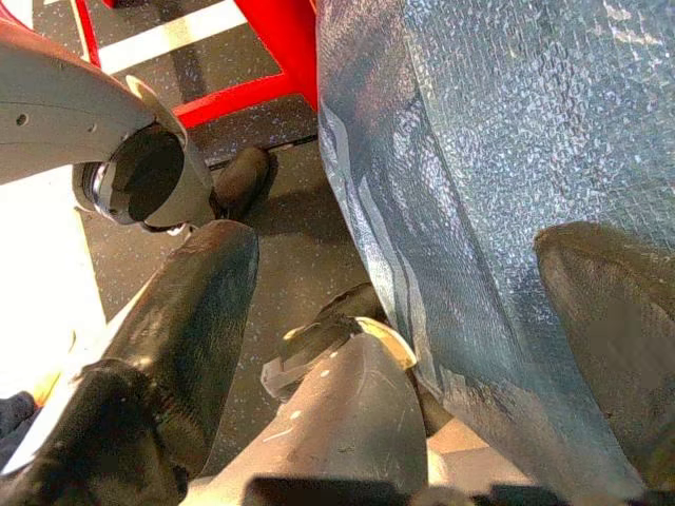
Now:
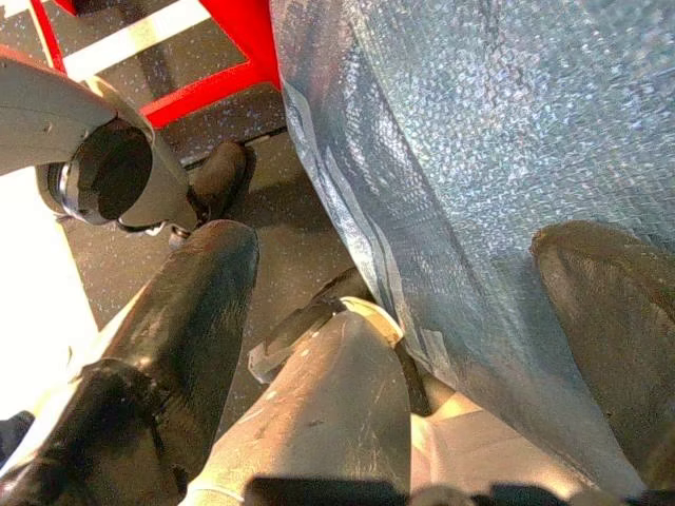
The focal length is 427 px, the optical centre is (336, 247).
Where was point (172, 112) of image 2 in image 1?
[202, 115]
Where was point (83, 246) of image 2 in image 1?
[99, 236]
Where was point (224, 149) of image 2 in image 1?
[247, 153]
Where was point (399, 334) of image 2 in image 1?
[412, 360]
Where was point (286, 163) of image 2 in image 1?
[307, 174]
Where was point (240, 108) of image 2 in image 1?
[268, 114]
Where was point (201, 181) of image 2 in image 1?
[223, 184]
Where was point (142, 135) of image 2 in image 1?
[176, 139]
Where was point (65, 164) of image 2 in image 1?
[102, 164]
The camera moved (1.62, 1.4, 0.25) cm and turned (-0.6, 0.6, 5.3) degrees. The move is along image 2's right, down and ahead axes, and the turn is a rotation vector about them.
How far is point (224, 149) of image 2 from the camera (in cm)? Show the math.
In image 1: (247, 153)
Lens distortion: small
Without the rotation = (247, 153) rotated by (0.6, -0.6, -5.3) degrees = (234, 157)
Shift in x = 234 − 224 = 10 px
Pixels from centre = 234 − 336 = -102 px
Depth = (focal length × move right − pixels from centre × move ahead) ÷ shift = (427 × 1.62 − (-102) × 0.25) ÷ 10 = (691.74 − (-25.5)) ÷ 10 = 717.24 ÷ 10 = 71.7 cm
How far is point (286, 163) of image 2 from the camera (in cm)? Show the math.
In image 1: (307, 174)
Lens distortion: small
Without the rotation = (307, 174) rotated by (0.6, -0.6, -5.3) degrees = (296, 173)
Shift in x = 296 − 286 = 10 px
Pixels from centre = 296 − 336 = -40 px
Depth = (focal length × move right − pixels from centre × move ahead) ÷ shift = (427 × 1.62 − (-40) × 0.25) ÷ 10 = (691.74 − (-10)) ÷ 10 = 701.74 ÷ 10 = 70.2 cm
